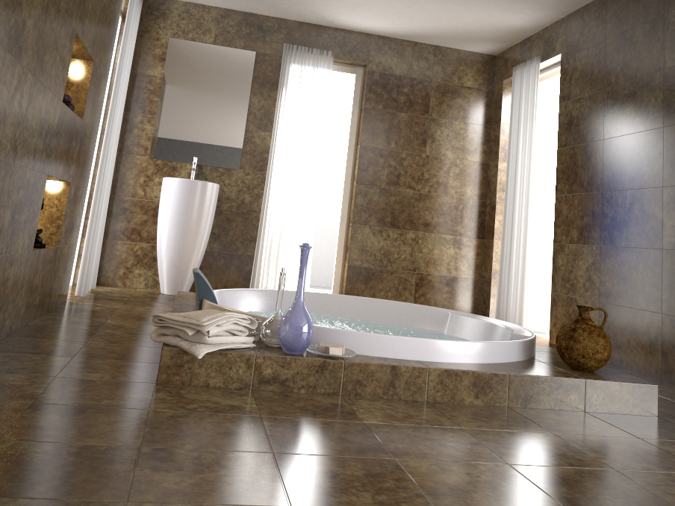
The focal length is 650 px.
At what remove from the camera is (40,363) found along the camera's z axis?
99.1 inches

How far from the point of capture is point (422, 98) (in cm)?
593

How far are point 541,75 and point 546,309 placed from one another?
6.66 ft

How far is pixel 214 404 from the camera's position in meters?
2.23

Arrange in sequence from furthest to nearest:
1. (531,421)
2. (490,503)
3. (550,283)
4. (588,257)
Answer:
(550,283) > (588,257) > (531,421) > (490,503)

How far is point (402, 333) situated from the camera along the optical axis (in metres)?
3.88

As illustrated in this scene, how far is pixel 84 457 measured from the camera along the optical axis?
1647mm

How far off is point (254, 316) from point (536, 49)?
3726 mm

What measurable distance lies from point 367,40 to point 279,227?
1915mm

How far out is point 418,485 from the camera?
173 cm

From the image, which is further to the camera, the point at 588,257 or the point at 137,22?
the point at 137,22

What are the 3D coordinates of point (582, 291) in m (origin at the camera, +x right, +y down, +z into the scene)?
(1.67, 0.25, 4.55)

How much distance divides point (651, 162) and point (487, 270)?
7.53 feet

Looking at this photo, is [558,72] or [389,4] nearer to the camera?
[389,4]

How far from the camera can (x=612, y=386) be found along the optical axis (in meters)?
2.80

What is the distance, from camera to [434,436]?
2.18 metres

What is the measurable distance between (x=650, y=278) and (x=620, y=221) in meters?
0.44

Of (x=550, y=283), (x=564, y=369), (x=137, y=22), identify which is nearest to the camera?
(x=564, y=369)

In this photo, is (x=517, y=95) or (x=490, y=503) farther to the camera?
(x=517, y=95)

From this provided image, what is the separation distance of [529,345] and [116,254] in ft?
11.7

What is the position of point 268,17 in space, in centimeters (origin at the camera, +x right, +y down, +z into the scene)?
(-63, -212, 559)

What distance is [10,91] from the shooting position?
2262 millimetres

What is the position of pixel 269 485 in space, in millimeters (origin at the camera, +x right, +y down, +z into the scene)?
(-153, 512, 1617)
